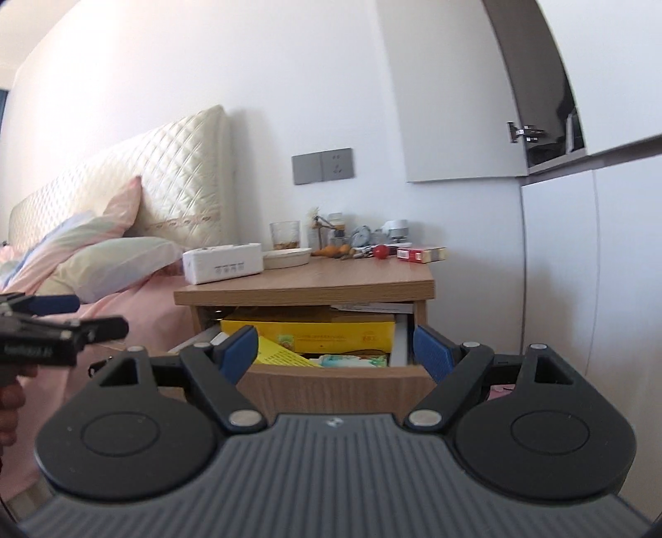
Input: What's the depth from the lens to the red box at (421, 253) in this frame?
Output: It's roughly 48.7 centimeters from the lens.
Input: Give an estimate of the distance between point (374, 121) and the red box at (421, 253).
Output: It comes to 47.4 centimeters.
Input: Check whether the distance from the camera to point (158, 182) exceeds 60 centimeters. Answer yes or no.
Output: yes
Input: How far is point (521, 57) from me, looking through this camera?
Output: Its depth is about 63.6 centimeters.
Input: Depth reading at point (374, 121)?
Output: It's about 78.5 centimeters away.
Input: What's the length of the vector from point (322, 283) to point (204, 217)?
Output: 50.8 centimeters
